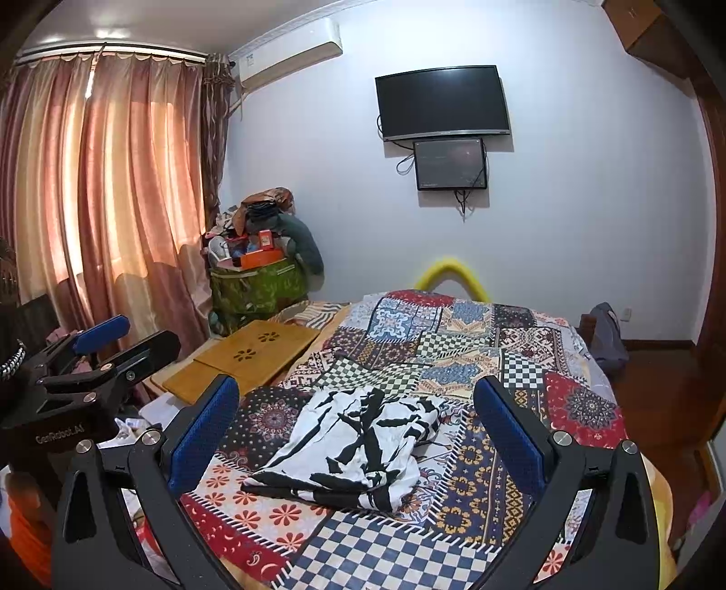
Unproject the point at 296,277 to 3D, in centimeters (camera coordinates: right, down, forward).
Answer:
(-40.1, -16.7, 190.9)

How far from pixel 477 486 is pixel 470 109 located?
5.382 ft

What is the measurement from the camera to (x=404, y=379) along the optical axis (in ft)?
1.895

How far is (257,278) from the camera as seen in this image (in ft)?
5.433

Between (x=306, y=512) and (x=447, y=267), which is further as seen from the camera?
(x=447, y=267)

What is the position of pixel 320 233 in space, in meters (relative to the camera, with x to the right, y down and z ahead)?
(-0.239, -0.474, 1.906)

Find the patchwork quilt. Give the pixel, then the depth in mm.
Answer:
(472, 345), 675 mm

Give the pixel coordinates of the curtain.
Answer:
(114, 182)

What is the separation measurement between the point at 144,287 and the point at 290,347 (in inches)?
46.07

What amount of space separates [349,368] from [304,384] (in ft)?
0.448

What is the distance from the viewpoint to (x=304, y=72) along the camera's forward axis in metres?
1.510

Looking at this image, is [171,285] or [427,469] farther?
[171,285]

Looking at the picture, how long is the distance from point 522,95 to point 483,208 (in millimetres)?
780

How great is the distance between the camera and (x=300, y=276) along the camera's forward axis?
1.944 meters

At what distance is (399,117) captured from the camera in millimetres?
1348

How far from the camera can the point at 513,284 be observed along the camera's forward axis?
4.896 feet

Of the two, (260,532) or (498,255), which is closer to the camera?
(260,532)

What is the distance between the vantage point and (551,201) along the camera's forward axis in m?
1.231

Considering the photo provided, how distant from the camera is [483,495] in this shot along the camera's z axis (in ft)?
0.838
